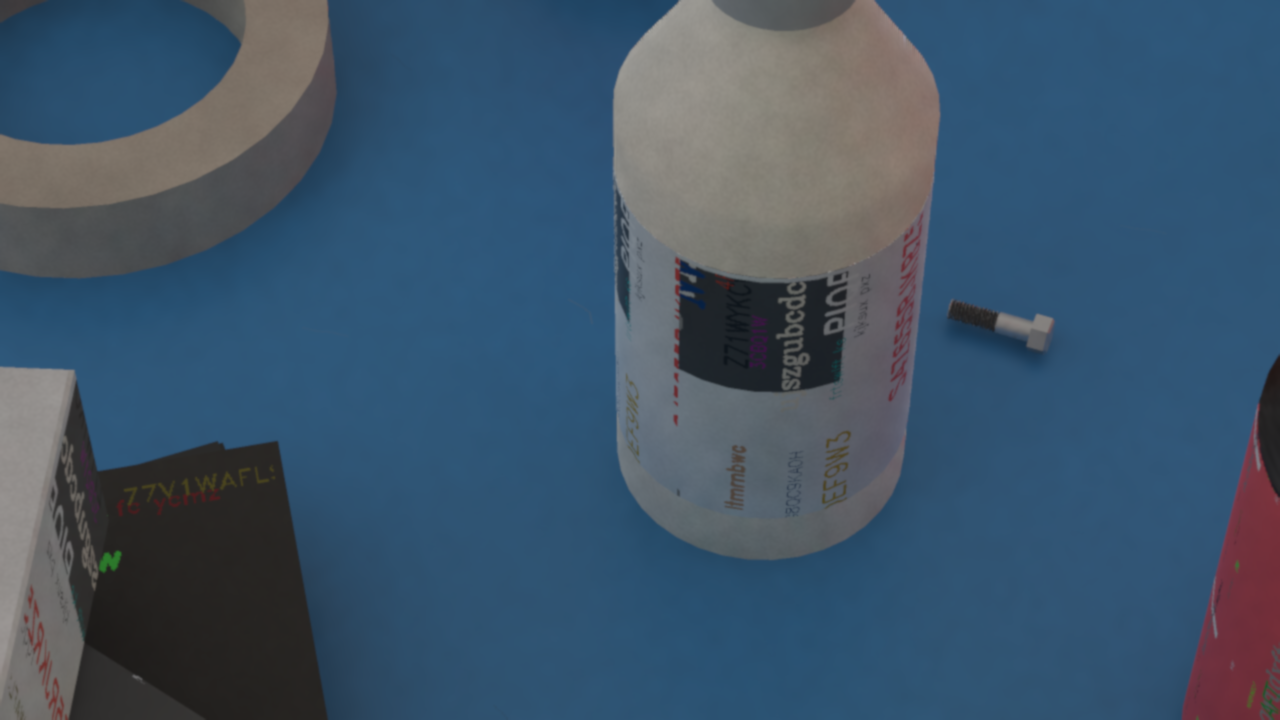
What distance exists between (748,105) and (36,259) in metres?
0.21

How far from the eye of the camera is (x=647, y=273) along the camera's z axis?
1.969 ft

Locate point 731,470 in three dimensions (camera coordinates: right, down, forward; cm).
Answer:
(1.9, 2.3, 63.1)

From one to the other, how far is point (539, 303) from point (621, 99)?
0.392 feet

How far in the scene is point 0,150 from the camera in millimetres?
697

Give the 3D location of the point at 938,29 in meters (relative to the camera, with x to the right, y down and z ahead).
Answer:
(0.074, -0.082, 0.756)

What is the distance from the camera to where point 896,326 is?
61.3 centimetres

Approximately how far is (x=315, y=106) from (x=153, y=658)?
17.1 centimetres

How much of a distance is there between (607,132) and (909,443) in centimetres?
11.6

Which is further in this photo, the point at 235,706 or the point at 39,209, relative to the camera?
the point at 39,209

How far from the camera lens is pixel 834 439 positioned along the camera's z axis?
0.63 m

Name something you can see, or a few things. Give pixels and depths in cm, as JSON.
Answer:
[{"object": "bolt", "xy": [1006, 324], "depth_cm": 68.8}]

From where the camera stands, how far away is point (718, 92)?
566 mm

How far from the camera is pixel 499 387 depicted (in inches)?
26.93

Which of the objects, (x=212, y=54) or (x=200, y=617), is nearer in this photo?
(x=200, y=617)

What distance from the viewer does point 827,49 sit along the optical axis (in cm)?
56.2

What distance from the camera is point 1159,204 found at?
2.358 feet

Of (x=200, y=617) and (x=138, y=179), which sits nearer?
(x=200, y=617)
